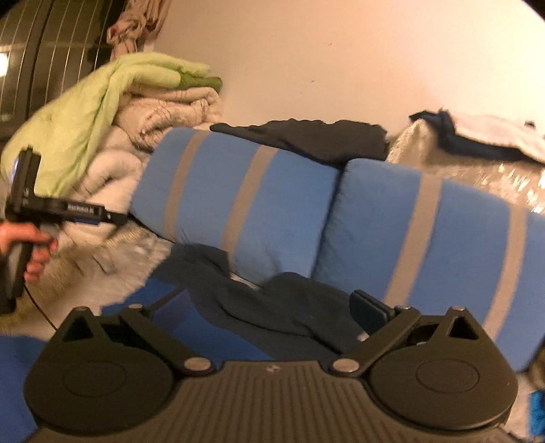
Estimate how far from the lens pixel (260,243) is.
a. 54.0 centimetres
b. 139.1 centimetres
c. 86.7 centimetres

a

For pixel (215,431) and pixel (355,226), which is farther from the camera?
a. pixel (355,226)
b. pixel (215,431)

a

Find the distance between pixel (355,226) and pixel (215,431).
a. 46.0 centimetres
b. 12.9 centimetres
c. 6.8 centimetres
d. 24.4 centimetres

a

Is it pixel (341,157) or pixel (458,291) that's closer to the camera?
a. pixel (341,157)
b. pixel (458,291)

b

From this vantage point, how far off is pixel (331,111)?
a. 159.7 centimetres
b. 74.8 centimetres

b

